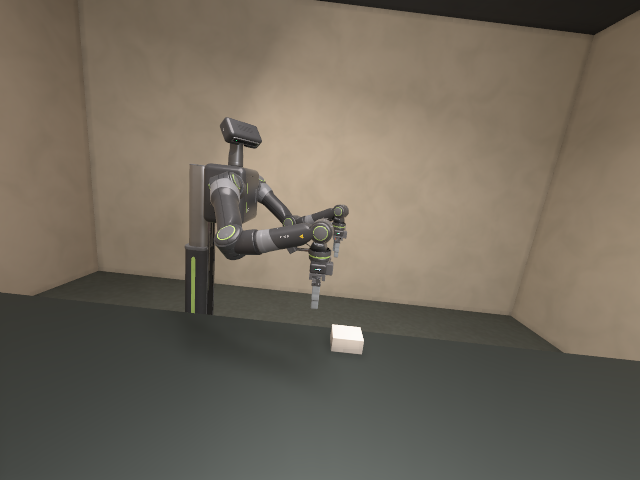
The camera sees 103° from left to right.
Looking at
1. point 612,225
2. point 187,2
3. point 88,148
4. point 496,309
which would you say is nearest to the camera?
point 612,225

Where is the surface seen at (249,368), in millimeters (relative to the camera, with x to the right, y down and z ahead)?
(-194, 354, 699)

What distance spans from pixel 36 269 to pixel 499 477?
3.509 meters

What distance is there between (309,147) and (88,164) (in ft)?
7.878

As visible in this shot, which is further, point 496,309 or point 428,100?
point 496,309

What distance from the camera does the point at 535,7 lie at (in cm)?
221.0

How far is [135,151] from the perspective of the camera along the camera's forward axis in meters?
2.738

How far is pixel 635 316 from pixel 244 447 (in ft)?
9.528

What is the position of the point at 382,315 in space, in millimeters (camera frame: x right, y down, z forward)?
(673, 813, 2735)

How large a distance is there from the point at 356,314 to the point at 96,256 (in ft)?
10.112

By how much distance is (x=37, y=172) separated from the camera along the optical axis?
2.269 metres

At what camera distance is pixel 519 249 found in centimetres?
292.2

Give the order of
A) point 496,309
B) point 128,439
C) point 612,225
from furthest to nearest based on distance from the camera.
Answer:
point 496,309 → point 612,225 → point 128,439

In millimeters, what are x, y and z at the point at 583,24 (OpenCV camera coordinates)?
(2432, -1989, 2343)

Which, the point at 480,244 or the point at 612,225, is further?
the point at 480,244

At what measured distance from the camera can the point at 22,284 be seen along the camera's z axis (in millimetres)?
2250

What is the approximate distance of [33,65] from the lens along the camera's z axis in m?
2.149

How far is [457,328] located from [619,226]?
155.8cm

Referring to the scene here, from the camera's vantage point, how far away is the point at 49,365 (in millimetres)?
633

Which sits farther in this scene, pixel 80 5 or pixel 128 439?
pixel 80 5

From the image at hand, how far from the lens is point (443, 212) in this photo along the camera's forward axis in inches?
111.86

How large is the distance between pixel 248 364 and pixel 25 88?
309.8 centimetres

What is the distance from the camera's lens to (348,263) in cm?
297.9
